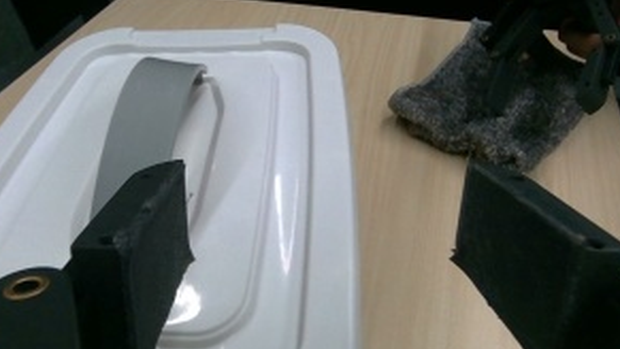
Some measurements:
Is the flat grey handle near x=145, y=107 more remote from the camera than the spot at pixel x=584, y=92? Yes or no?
No
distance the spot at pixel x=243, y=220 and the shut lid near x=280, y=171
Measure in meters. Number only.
0.031
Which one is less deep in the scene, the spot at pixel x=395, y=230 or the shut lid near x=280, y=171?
shut lid near x=280, y=171
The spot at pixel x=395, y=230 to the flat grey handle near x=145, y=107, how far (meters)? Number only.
0.217
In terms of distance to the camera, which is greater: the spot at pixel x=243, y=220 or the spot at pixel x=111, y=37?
spot at pixel x=111, y=37
